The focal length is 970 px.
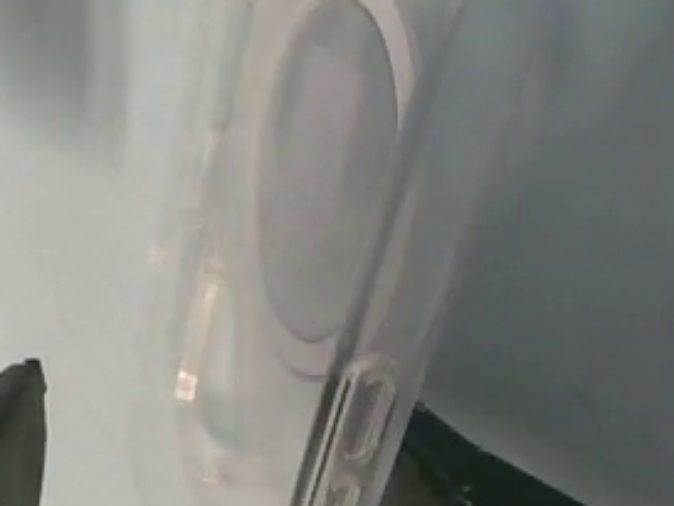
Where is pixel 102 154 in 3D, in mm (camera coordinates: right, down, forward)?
(-48, -20, 194)

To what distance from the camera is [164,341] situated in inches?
7.55

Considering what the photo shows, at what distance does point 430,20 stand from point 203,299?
7.2 cm

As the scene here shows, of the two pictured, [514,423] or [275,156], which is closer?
[514,423]

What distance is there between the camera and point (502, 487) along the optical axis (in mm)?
96

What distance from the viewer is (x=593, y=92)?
120 mm

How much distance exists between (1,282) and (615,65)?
0.557 feet

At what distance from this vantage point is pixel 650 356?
12.2 cm

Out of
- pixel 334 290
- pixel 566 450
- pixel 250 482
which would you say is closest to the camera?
pixel 566 450

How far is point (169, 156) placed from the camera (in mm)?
179

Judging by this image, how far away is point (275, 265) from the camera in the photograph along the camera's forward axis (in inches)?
6.47

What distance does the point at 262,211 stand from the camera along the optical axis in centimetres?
16.4

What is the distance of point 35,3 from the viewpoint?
20.1cm

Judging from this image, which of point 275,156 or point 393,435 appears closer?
point 393,435

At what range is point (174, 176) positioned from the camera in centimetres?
17.9

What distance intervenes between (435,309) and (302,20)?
48 millimetres

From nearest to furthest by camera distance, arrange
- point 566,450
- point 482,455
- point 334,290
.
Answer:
point 482,455, point 566,450, point 334,290

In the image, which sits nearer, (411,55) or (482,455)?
(482,455)

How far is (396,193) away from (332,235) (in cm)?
1.6

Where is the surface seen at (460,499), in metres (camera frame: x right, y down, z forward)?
(0.011, 0.023, 0.092)

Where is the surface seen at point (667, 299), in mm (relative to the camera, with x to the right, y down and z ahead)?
(38, 6, 119)

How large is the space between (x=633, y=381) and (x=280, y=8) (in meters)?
0.076
